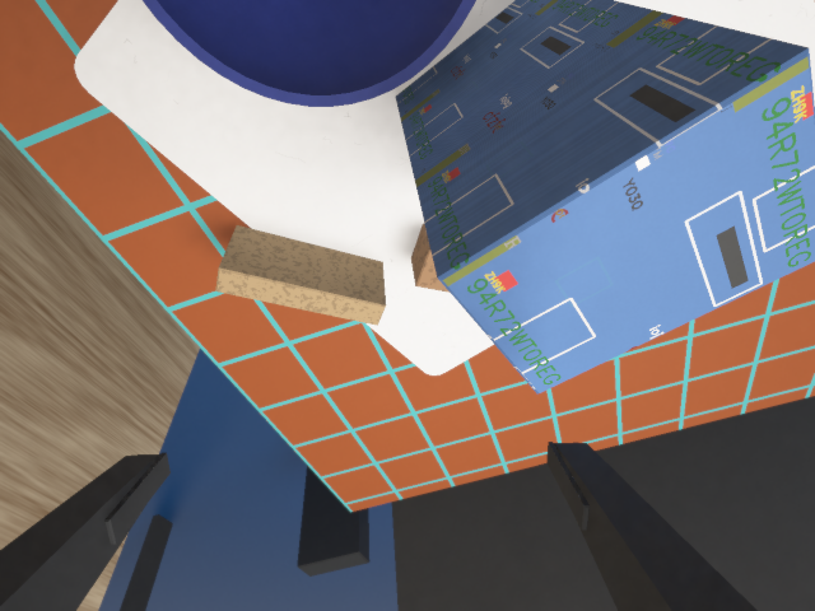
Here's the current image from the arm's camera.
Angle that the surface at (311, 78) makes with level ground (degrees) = 70
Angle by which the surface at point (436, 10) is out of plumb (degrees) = 21
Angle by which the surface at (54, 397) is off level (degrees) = 90
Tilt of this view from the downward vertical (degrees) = 39
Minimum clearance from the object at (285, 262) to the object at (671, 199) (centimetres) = 6.3
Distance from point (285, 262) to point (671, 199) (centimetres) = 18.3
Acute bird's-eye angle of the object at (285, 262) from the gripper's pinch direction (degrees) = 20
